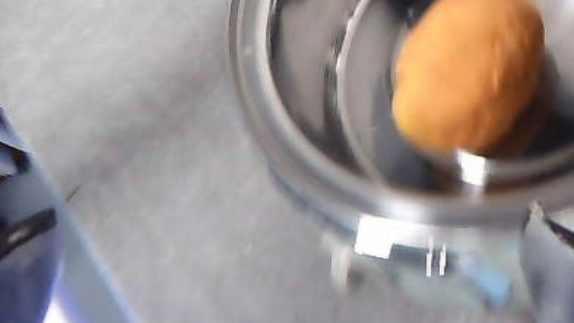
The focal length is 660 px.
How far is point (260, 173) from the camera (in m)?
0.45
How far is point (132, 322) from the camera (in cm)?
44.4
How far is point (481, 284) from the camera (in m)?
0.26
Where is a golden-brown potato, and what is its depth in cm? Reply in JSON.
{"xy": [468, 62], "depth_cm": 29.7}
